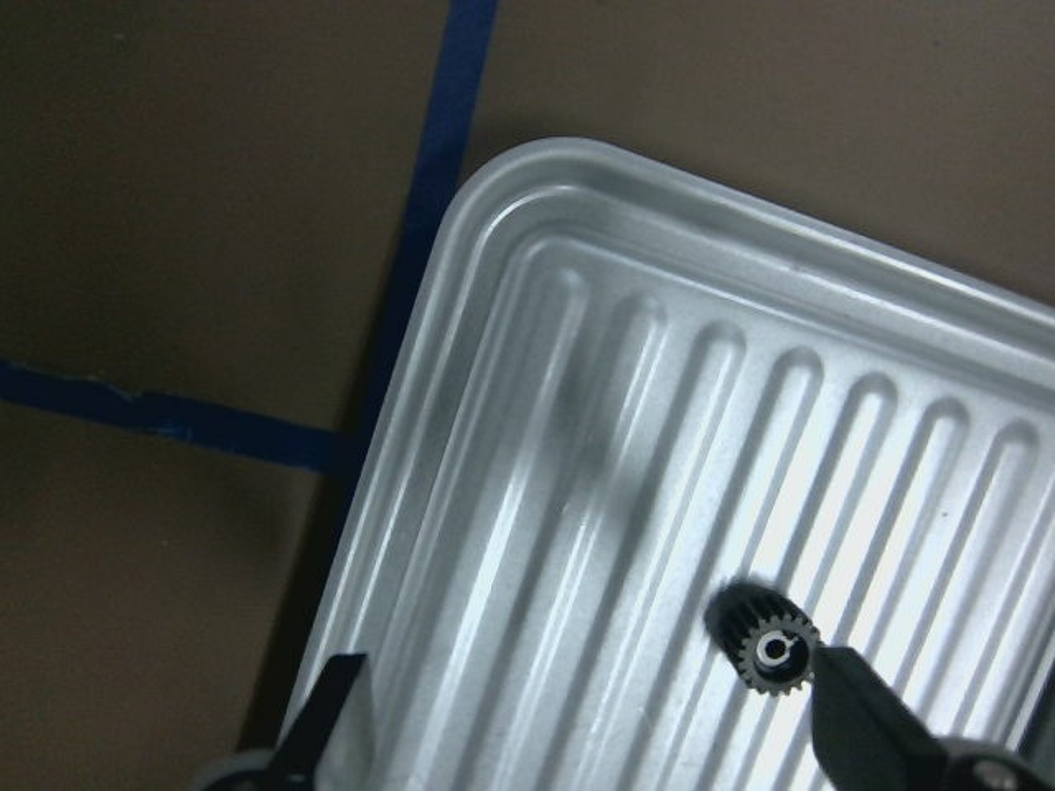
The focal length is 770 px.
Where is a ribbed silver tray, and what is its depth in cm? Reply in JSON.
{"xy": [671, 386], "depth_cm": 17.8}
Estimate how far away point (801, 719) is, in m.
0.193
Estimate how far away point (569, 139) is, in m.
0.158
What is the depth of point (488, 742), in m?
0.185
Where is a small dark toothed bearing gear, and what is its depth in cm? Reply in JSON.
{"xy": [764, 633], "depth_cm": 17.8}
